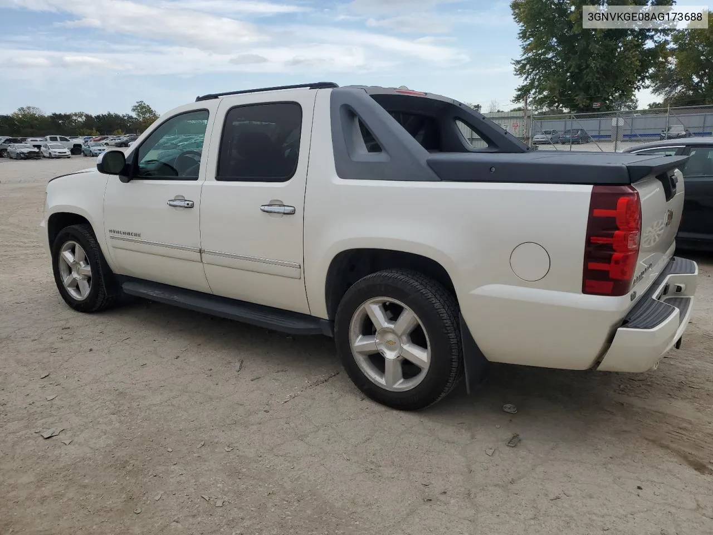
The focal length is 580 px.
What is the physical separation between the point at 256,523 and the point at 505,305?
1.53 meters

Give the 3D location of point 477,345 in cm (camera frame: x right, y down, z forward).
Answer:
(65, 42, 312)

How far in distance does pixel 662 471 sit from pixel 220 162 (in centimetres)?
323

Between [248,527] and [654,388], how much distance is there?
104 inches

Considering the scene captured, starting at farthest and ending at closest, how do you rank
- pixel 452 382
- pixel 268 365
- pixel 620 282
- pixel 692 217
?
1. pixel 692 217
2. pixel 268 365
3. pixel 452 382
4. pixel 620 282

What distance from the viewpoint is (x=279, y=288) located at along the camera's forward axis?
381cm

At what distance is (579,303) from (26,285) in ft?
20.0

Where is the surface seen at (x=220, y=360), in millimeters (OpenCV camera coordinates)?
(-1005, 685, 4285)

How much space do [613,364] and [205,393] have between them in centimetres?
243

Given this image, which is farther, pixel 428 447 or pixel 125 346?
pixel 125 346

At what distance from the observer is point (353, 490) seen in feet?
8.89

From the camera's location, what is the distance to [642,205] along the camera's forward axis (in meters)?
2.73

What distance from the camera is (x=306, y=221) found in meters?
3.54

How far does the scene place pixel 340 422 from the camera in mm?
3330

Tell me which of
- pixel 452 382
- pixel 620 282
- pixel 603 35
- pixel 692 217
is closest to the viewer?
pixel 620 282

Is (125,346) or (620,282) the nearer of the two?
(620,282)

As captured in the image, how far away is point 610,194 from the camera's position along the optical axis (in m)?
2.58

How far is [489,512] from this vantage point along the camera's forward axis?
2531 mm

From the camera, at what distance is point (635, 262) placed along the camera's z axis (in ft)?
8.84

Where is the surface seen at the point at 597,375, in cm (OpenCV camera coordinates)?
(163, 73, 391)

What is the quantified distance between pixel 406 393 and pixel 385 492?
2.39ft

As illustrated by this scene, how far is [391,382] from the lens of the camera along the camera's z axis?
3398mm
